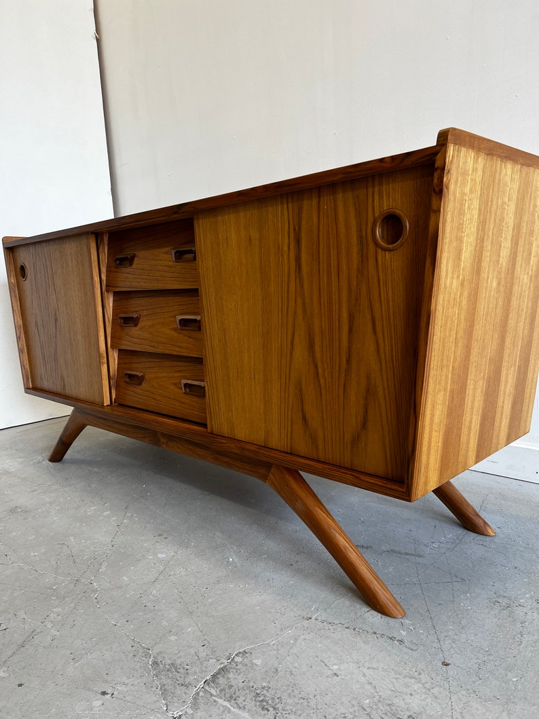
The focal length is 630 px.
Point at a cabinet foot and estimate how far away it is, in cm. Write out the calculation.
Pixel: (333, 538)
Edge pixels: (273, 466), (396, 616)
Apparent size = √((396 − 273)² + (616 − 466)²) = 194 px
Actual size ≈ 35.5 cm
Distance from the camera = focal length × actual size ÷ apparent size = 630 × 35.5 ÷ 194 = 115.3 cm
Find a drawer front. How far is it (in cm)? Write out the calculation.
Pixel: (157, 322)
Edge pixels: (112, 318), (201, 327)
Apparent size = √((201 − 112)² + (327 − 318)²) = 89 px
Actual size ≈ 20.2 cm
Distance from the camera = focal length × actual size ÷ apparent size = 630 × 20.2 ÷ 89 = 143.0 cm
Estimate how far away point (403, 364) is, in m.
0.985
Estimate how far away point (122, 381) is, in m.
1.570
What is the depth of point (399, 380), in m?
0.993
